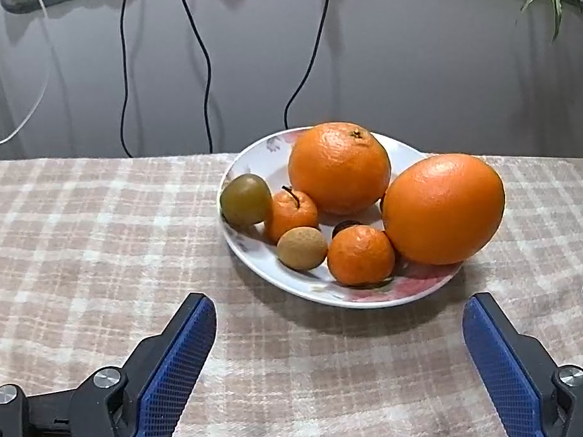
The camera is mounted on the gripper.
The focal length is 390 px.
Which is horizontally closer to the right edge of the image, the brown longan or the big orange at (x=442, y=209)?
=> the big orange
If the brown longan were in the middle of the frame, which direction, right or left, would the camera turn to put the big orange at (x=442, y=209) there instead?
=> right
